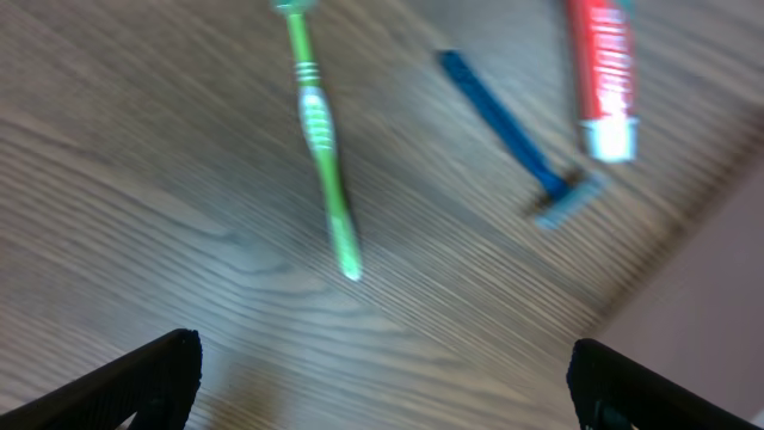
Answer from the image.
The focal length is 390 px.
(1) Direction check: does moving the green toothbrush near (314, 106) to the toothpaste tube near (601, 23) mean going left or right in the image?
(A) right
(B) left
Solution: (A)
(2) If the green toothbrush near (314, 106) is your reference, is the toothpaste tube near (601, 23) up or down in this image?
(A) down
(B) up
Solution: (B)
